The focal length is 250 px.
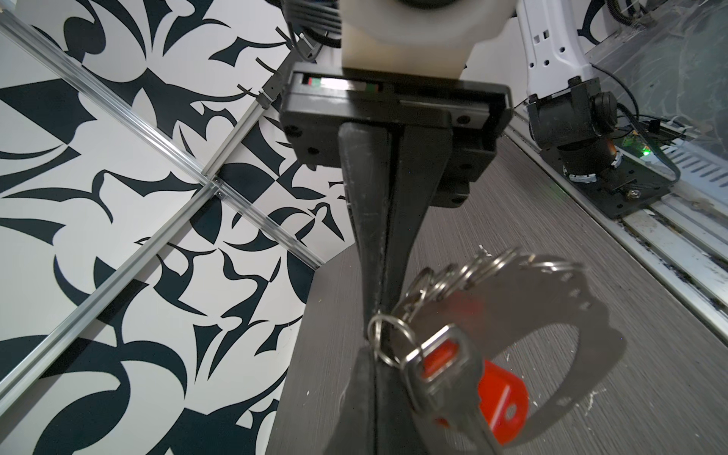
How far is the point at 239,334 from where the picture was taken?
2.108 ft

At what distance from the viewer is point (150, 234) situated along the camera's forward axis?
59.9cm

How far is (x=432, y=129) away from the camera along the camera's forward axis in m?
0.10

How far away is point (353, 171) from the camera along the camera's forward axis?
10.1 cm

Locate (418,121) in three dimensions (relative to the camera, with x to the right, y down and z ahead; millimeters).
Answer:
(19, -36, 104)

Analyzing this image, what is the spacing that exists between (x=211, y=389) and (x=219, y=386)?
0.054ft

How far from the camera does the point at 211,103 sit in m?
0.67

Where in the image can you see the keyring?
[388, 343]

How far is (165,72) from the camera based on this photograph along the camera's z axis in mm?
631

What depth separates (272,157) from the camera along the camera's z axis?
75.0 centimetres

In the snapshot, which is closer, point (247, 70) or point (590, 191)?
point (590, 191)

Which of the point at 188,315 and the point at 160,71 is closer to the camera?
the point at 188,315

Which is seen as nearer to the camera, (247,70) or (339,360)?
(339,360)

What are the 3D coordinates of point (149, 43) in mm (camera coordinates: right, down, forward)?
(-528, -382, 598)

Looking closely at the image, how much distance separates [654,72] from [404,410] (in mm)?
652

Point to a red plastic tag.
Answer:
(502, 397)

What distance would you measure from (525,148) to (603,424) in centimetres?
45.2

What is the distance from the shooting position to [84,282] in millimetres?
476
